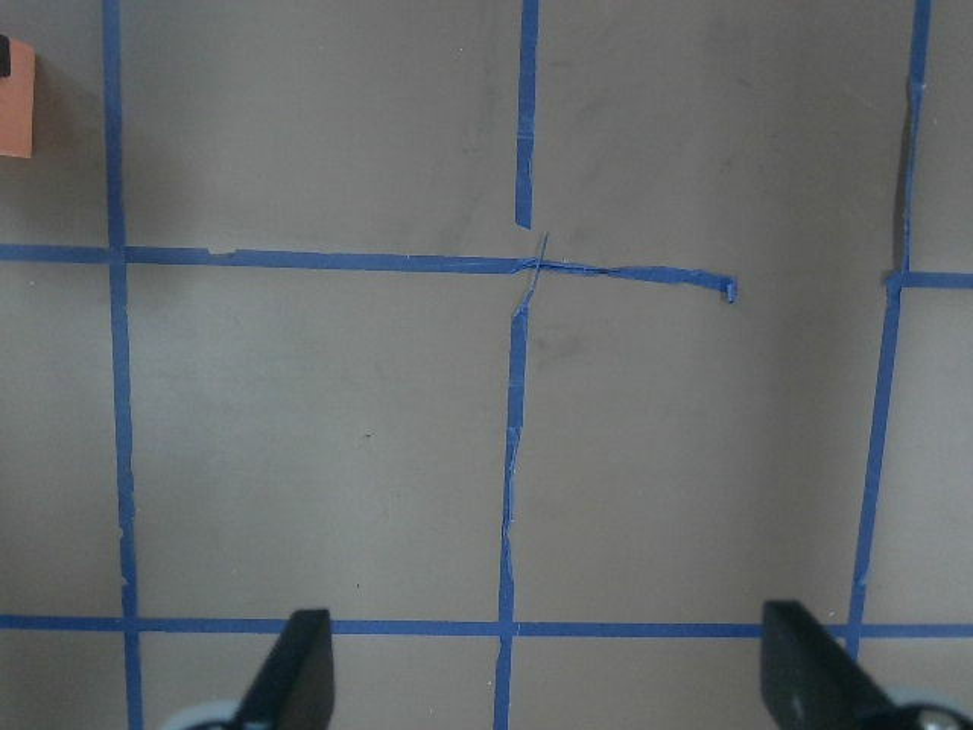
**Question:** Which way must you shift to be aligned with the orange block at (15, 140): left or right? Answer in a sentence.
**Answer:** To bring the tool in line with the orange block at (15, 140), nudge it left.

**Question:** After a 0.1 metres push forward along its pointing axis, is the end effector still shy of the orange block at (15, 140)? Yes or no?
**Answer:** Yes

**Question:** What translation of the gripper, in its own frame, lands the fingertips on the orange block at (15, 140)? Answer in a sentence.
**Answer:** It's 0.272 metres to the left, 0.158 metres up and 0.237 metres forward in the gripper's frame.

